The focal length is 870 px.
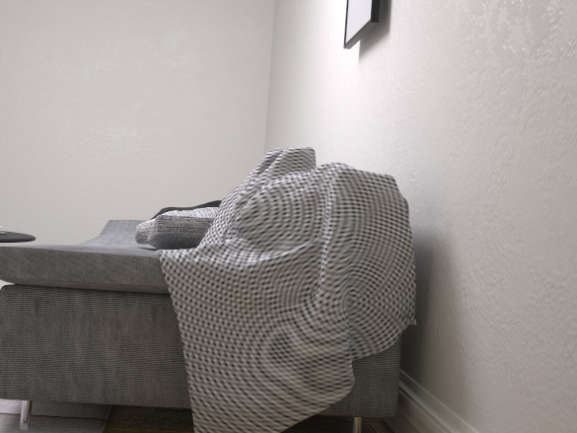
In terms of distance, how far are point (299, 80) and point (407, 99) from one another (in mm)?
3193

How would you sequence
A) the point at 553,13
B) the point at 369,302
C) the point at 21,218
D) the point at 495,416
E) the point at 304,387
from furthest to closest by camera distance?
the point at 21,218 > the point at 369,302 > the point at 304,387 > the point at 495,416 > the point at 553,13

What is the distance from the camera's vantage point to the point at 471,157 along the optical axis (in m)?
2.13

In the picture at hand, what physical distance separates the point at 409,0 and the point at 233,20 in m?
5.83

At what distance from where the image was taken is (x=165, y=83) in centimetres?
843

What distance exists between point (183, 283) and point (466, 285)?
71 cm

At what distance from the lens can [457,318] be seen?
2170mm

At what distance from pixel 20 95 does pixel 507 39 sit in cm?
709

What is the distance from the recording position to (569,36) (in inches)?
63.1

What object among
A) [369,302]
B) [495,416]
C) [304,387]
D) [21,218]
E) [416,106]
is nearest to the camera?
[495,416]

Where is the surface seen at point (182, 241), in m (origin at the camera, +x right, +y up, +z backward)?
(-0.37, -0.09, -3.06)

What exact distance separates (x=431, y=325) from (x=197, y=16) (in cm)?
660

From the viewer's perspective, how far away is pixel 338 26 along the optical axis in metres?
4.36

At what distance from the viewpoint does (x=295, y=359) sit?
220 centimetres

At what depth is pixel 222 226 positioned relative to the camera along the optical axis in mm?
2719

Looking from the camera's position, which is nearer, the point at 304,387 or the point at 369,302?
the point at 304,387

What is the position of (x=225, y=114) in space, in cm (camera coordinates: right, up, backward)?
(-62, 100, -851)

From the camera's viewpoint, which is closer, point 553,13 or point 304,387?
point 553,13

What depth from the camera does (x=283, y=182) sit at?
2437 mm

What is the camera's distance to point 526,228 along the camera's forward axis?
176cm

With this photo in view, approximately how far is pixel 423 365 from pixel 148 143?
633 cm

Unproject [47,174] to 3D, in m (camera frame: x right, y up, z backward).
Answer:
(-2.31, 0.41, -8.33)

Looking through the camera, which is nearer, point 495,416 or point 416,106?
point 495,416
